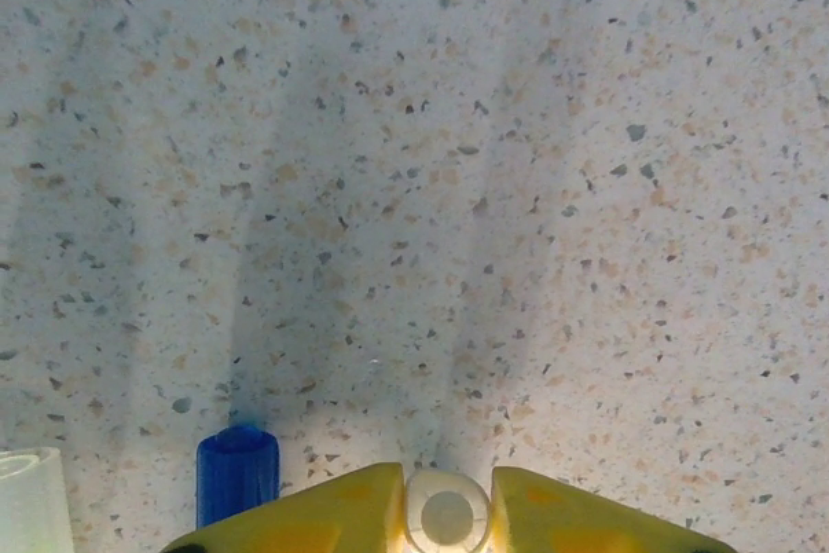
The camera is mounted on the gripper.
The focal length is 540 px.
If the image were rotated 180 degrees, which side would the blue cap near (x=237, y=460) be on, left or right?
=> right
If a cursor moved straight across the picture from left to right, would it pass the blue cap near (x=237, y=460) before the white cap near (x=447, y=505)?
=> yes
